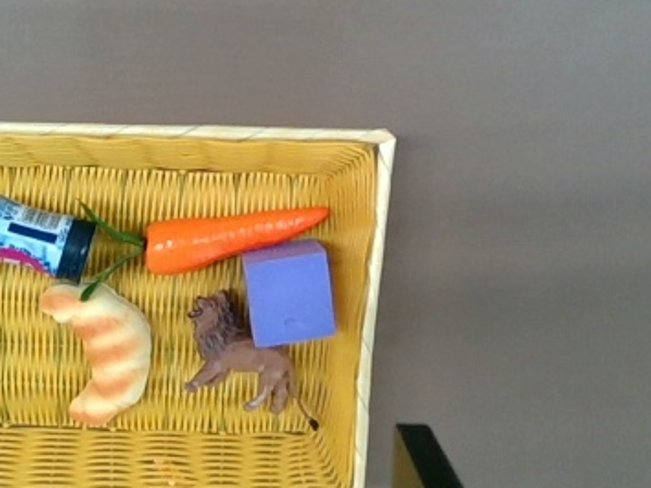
For this image, is the camera closer to point (613, 188) or not, when compared with the yellow basket seen at (109, 133)? no
For this image, is point (648, 448) less than 26 cm away from the camera? no
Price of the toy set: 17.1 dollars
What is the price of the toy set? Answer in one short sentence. The toy set costs 17.1 dollars.
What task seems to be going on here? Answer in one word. Sorting
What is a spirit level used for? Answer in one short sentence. A spirit level is used to check whether a surface is level or upright.
For the log: distance between the carrot seen at (226, 237) and the purple cube seen at (288, 292)? I need it in centimetres. 6.3
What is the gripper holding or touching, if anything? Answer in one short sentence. The gripper does not appear to be holding or touching anything.
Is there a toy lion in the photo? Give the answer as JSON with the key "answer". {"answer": "yes"}
